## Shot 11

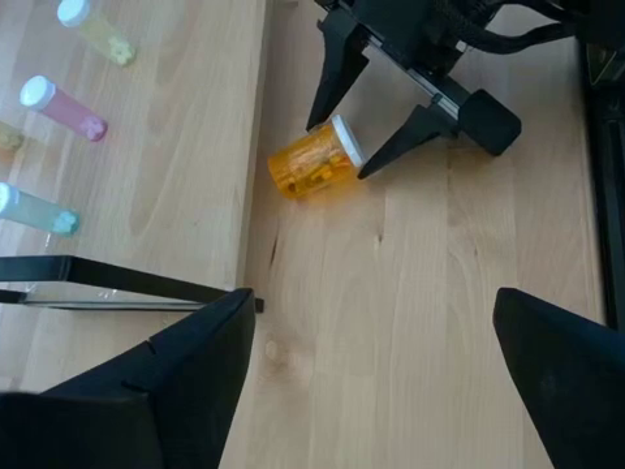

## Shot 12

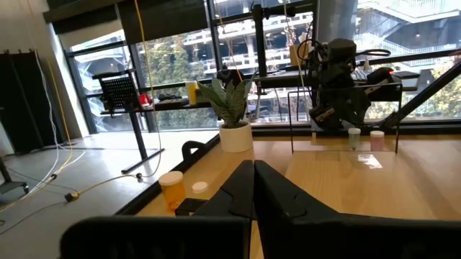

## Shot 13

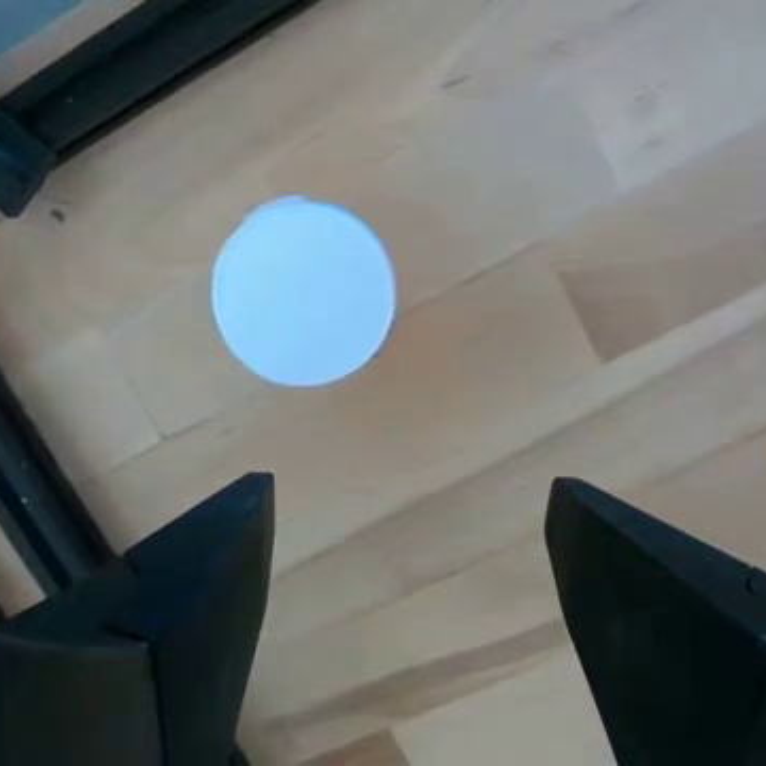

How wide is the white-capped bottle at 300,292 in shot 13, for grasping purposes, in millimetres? about 45 millimetres
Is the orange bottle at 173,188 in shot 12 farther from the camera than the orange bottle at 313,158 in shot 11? yes
